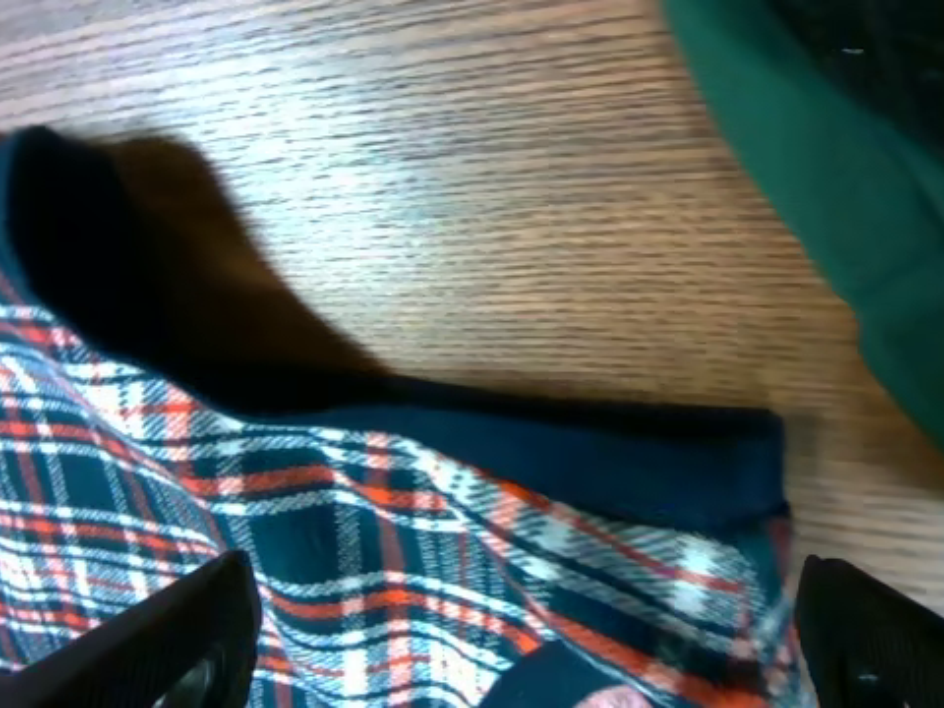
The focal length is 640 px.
The correct sideways move for the gripper to line up with the green fabric near (943, 295) is to the right.
Relative to the plaid cloth near (412, 514), the gripper is on the right.
the depth move for the green fabric near (943, 295) to reach the plaid cloth near (412, 514), relative to the camera, is farther
